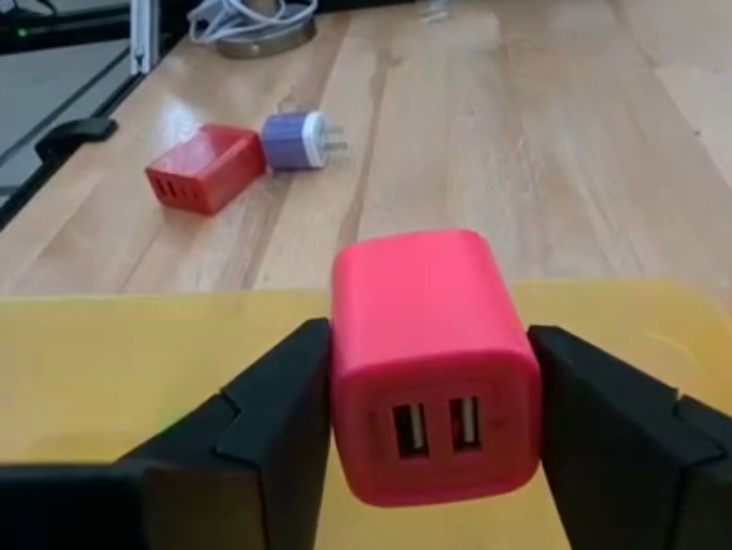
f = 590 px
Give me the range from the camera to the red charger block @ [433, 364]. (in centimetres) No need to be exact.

About 8 cm.

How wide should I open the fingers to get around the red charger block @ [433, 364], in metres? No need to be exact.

My estimate is 0.03 m.

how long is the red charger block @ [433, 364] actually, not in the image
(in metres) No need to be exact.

close to 0.05 m

